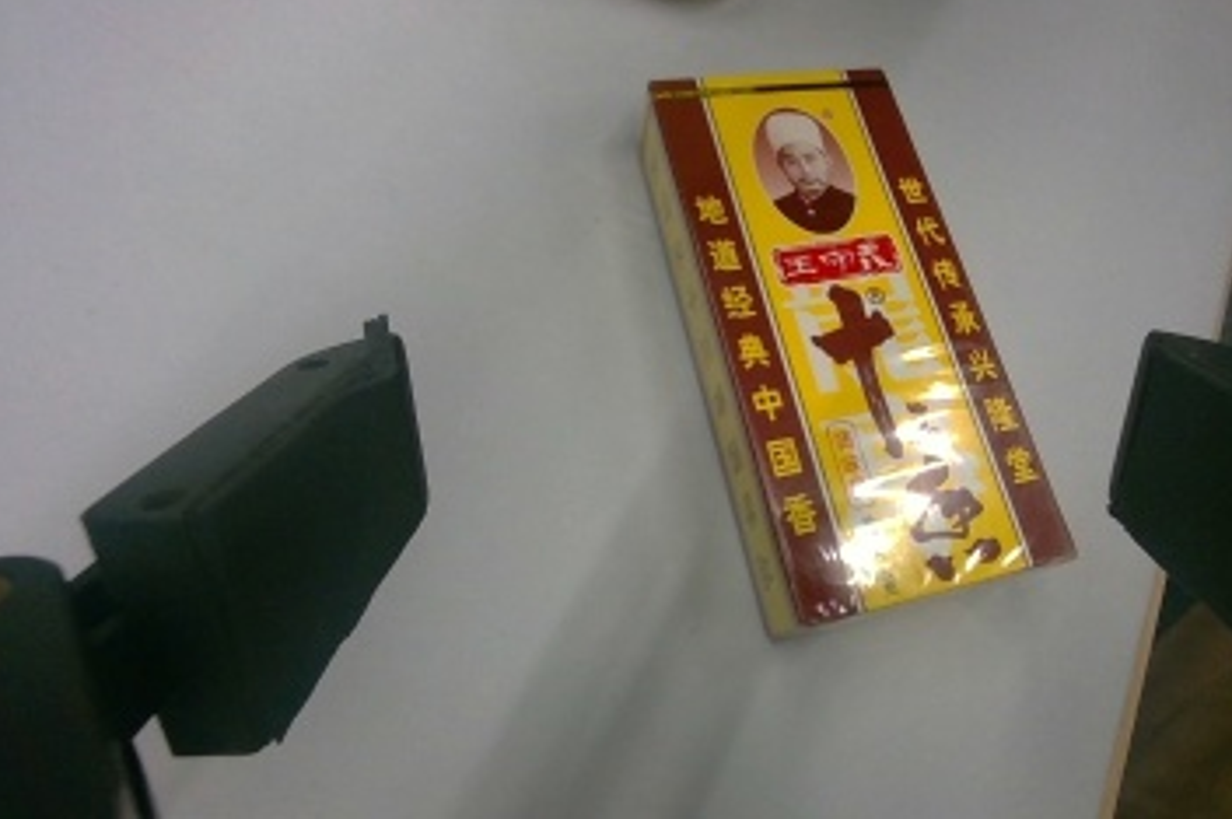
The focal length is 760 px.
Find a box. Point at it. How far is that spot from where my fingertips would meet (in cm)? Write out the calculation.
Where the fingertips would meet: pixel (754, 366), depth ≈ 10.8 cm
Box: pixel (894, 502), depth ≈ 14.1 cm
Forward = object depth − fingertip depth = 14.1 − 10.8 = 3.3 cm
Right of the fingertips ≈ 2.7 cm
Down from the fingertips ≈ 2.4 cm
Distance = √(forward² + right² + down²) = √(3.3² + 2.7² + 2.4²) = 4.9 cm
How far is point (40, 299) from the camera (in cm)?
14.5
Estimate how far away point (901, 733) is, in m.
0.149
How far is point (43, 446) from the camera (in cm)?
13.5
